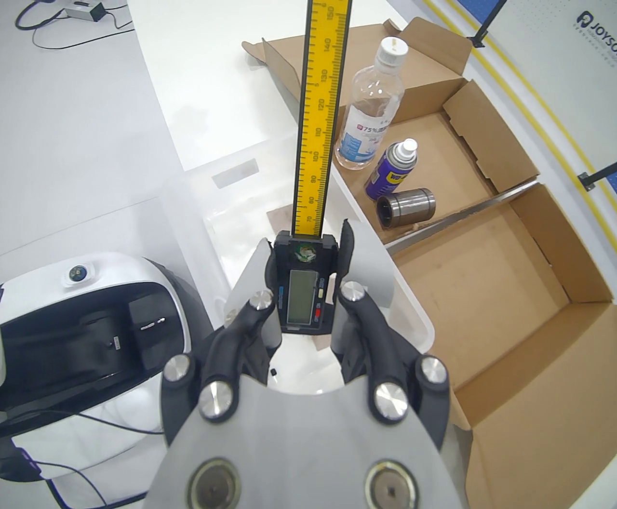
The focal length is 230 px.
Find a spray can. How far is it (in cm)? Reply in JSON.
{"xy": [390, 169], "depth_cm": 30.2}
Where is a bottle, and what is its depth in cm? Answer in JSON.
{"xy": [371, 110], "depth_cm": 27.6}
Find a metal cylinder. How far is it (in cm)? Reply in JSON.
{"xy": [408, 206], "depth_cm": 32.9}
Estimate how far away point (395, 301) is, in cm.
27.5
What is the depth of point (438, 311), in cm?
33.9
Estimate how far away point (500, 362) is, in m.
0.319
